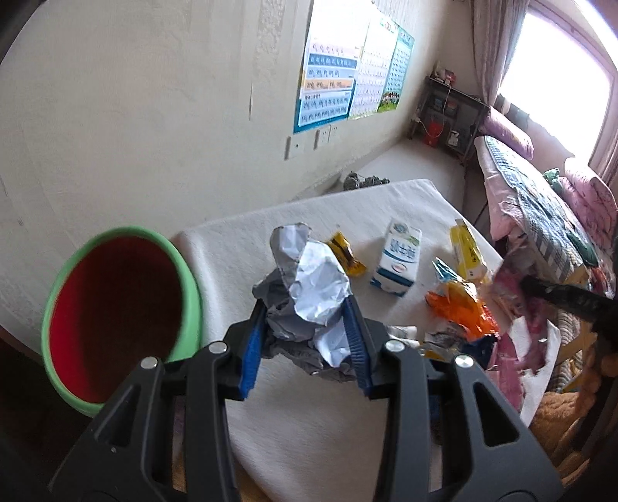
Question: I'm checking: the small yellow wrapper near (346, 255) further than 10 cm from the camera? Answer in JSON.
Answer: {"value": true}

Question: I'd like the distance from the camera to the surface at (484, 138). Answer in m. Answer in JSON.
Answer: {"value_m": 1.437}

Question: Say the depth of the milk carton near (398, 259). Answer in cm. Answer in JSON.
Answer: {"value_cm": 28.3}

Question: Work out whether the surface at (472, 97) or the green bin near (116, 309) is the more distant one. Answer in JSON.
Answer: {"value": "surface at (472, 97)"}

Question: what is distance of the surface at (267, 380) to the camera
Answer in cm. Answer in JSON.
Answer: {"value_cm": 20.2}

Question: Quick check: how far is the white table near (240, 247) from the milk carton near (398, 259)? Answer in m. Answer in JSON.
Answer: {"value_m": 0.207}

